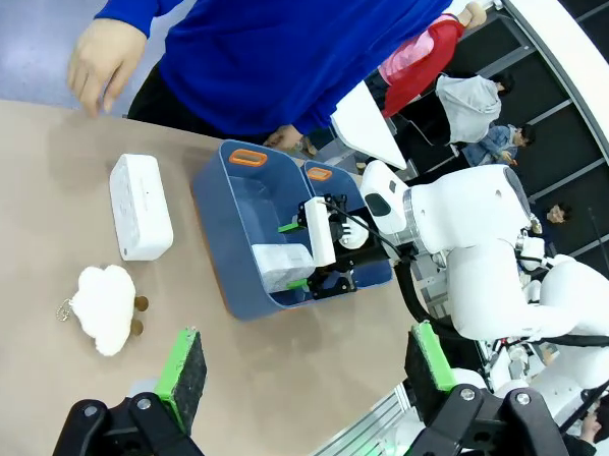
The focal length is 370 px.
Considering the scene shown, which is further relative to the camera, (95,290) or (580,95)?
(580,95)

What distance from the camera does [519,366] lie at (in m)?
2.03

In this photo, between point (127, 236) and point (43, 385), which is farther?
point (127, 236)

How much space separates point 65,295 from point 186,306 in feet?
0.56

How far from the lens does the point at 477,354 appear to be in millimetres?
1742

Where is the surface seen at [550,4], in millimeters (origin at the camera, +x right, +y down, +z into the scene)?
(2877, -2658, 3063)

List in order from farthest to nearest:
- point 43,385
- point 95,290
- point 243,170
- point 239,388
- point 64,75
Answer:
point 64,75
point 243,170
point 239,388
point 95,290
point 43,385

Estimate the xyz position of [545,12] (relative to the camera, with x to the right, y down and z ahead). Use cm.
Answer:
(280.0, -254.4, 312.2)

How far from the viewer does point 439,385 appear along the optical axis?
0.340 feet

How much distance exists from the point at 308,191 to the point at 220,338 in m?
0.31

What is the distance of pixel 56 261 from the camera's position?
371mm

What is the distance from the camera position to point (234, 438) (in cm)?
44.2

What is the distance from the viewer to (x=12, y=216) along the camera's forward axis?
34.4cm

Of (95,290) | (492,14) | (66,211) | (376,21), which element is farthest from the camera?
(492,14)

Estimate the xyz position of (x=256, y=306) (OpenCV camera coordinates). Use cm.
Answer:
(-6.7, 10.9, 50.0)

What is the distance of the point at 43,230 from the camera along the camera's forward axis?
1.219 feet

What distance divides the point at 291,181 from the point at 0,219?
502mm

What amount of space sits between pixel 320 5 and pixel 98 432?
616 mm

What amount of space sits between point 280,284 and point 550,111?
4213 millimetres

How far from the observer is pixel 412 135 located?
12.170 ft

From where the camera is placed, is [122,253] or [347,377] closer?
[122,253]

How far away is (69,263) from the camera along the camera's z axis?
0.38 meters

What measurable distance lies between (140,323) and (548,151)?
4.36 m
